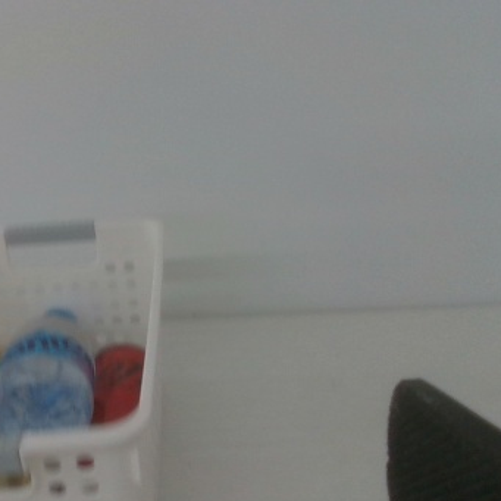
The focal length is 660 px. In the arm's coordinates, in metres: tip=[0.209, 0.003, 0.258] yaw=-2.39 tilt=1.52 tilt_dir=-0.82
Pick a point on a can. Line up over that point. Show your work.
Can: at (118, 385)
Where the gripper would land: below the picture
Gap right in the picture ≈ -0.049 m
Gap up in the picture ≈ 0.295 m
Picture right, in the arm's axes = (cos(yaw), sin(yaw)) = (cos(-2.39), sin(-2.39)) = (-0.731, -0.683)
Picture up, in the arm's axes = (-sin(yaw), cos(yaw)) = (0.683, -0.731)
Move = gap right · picture right + gap up · picture up = -0.049 · (-0.731, -0.683) + 0.295 · (0.683, -0.731) = (0.237, -0.182) m
Target = tip + move = (0.209, 0.003) + (0.237, -0.182) = (0.446, -0.179) m
Length of the move = √(0.237² + (-0.182)²) = 0.299 m
Lined up before the move (within 0.02 m)? 0.299 ≥ 0.02, so no
